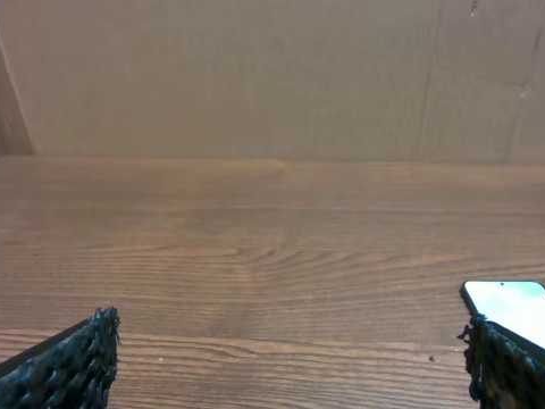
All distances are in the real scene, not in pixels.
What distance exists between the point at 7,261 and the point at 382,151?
52.7cm

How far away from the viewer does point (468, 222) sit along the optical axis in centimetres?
43.7

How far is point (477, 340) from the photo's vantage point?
3.61 inches

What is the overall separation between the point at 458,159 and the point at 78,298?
0.57 metres

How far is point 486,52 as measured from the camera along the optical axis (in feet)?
1.69

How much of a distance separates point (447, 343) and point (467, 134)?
0.40 meters

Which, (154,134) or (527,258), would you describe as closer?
(527,258)

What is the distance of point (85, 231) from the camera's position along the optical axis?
462 millimetres

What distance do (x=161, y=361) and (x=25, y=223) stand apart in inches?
12.33

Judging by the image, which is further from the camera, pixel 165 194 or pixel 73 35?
pixel 73 35

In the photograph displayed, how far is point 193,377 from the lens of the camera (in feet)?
0.91

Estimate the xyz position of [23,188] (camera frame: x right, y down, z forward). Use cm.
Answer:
(-37.3, -2.5, 57.5)

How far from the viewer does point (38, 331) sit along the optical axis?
327 millimetres

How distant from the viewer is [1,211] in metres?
0.52

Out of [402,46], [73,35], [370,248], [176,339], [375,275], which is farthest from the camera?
[73,35]

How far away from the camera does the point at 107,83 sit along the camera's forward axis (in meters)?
0.60

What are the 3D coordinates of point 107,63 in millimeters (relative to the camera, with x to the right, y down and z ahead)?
(-256, -220, 589)

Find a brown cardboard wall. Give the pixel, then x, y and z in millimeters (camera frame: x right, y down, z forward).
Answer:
[295,78], at (37, -192, 565)
